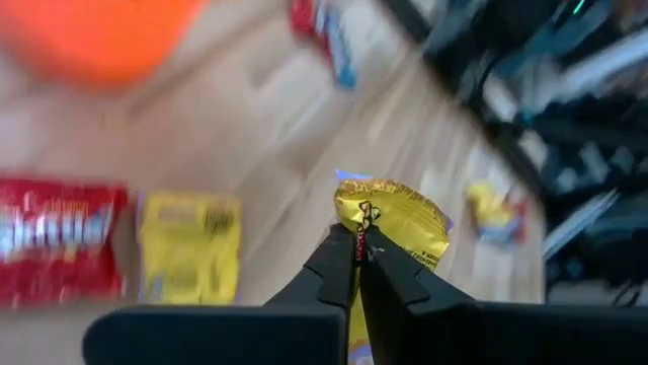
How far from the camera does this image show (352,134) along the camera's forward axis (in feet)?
1.261

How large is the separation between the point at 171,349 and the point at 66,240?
19.9 centimetres

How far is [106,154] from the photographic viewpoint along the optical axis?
0.222 m

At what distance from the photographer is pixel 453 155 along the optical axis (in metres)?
0.513

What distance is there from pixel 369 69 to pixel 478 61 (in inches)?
8.68

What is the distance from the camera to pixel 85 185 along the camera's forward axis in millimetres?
204

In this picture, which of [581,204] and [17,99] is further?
[581,204]

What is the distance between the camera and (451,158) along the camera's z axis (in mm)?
505

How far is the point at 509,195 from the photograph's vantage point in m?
0.571

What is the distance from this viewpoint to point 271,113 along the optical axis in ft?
1.054

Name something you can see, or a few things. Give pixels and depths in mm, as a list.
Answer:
- yellow packet (397,217): 116 mm
- red packet (51,238): 181 mm

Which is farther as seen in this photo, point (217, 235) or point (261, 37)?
point (261, 37)

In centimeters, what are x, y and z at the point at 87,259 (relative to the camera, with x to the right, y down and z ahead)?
(-13.7, 4.2, 18.7)

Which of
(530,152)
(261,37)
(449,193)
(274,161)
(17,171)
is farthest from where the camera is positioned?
(530,152)

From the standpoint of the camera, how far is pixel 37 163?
0.198 meters

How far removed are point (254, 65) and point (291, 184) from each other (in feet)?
0.416

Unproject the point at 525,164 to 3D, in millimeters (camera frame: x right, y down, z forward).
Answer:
(392, -40, 638)

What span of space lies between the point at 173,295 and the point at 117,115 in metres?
0.134
